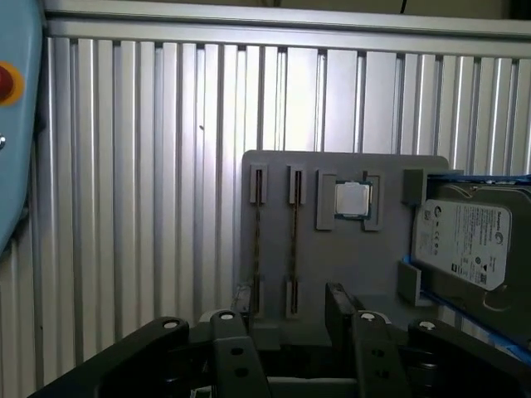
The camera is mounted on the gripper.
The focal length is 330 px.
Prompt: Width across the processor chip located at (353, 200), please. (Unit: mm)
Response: The processor chip located at (353, 200): about 32 mm.

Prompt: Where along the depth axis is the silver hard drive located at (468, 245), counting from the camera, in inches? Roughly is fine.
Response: Roughly 10 in from the viewpoint.

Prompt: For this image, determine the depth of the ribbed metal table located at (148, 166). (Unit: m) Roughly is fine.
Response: 0.32 m, roughly.

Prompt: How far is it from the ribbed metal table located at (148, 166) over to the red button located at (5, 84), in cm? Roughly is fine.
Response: Around 13 cm.

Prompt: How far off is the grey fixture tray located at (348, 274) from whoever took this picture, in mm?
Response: Approximately 329 mm.

